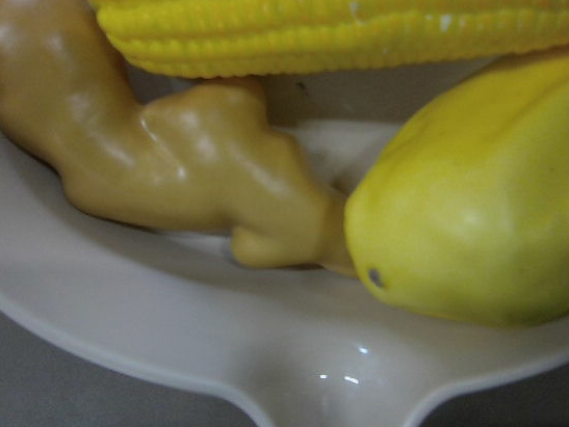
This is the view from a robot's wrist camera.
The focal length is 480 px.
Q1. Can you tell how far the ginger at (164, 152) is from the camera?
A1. Roughly 13.8 cm.

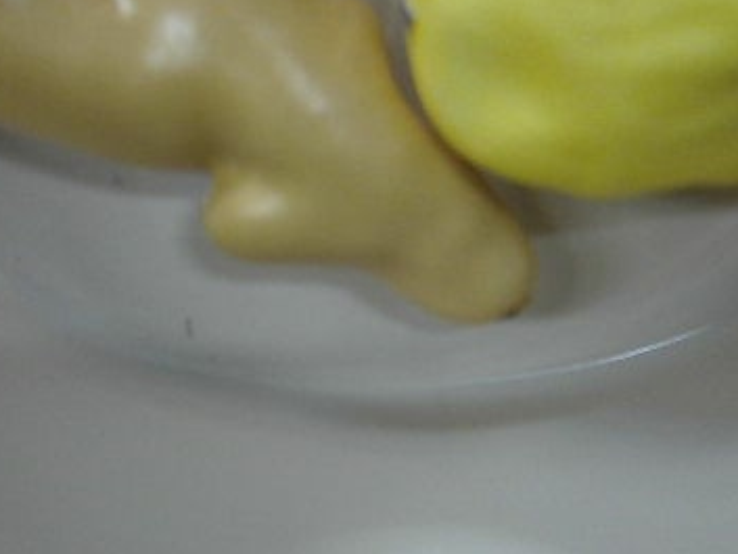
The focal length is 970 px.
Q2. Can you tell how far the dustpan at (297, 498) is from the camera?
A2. Roughly 15.2 cm.

